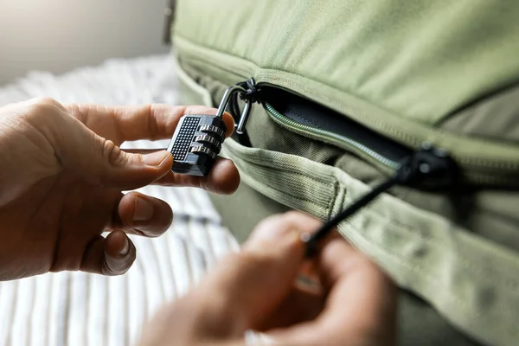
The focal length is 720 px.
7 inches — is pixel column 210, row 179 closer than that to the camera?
nope
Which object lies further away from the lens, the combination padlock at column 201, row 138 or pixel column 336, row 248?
the combination padlock at column 201, row 138
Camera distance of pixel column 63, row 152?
14.6 inches
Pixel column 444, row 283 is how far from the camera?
10.9 inches
